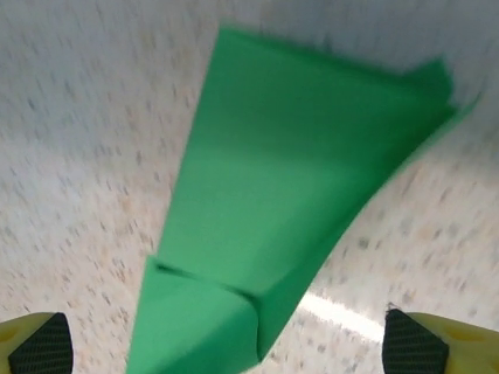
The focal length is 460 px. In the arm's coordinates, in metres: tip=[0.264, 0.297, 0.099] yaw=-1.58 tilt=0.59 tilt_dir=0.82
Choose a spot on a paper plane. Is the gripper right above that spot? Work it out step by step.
Paper plane: at (291, 196)
Where the gripper would land: (328, 245)
Offset right in the picture ≈ -0.011 m
Offset up in the picture ≈ 0.018 m
Picture right, in the arm's axes = (cos(yaw), sin(yaw)) = (cos(-1.58), sin(-1.58)) = (-0.009, -1.000)
Picture up, in the arm's axes = (-sin(yaw), cos(yaw)) = (1.000, -0.009)
Move = offset right * picture right + offset up * picture up = -0.011 * (-0.009, -1.000) + 0.018 * (1.000, -0.009) = (0.018, 0.011) m
Target = tip + move = (0.264, 0.297) + (0.018, 0.011) = (0.282, 0.308) m
Distance to move = sqrt(0.018^2 + 0.011^2) = 0.021 m
Lined up (within 0.02 m)? 0.021 >= 0.02, so no
